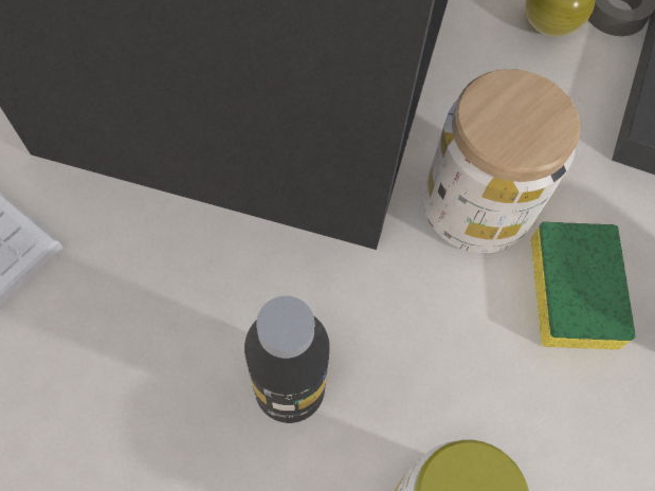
depth of the point at x=327, y=195: 18.9 in
depth excess of the point at x=132, y=363 over the bottle at x=288, y=360: 4.5 in
measured distance the point at x=597, y=377 to the bottle at x=288, y=360: 9.6 in
the sponge at x=581, y=286 observed depth: 19.5 in
